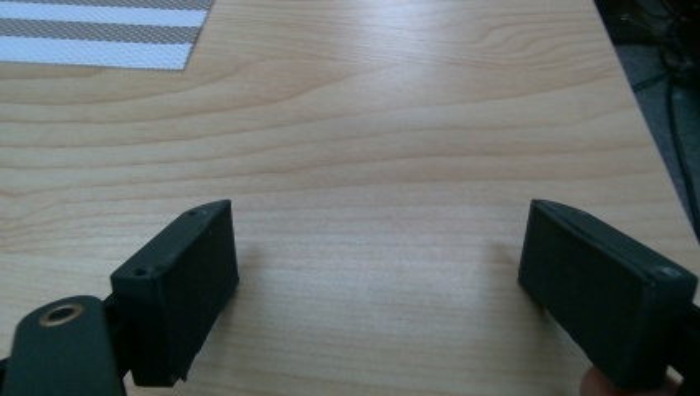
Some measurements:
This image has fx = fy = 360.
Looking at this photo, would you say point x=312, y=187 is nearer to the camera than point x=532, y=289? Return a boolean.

False

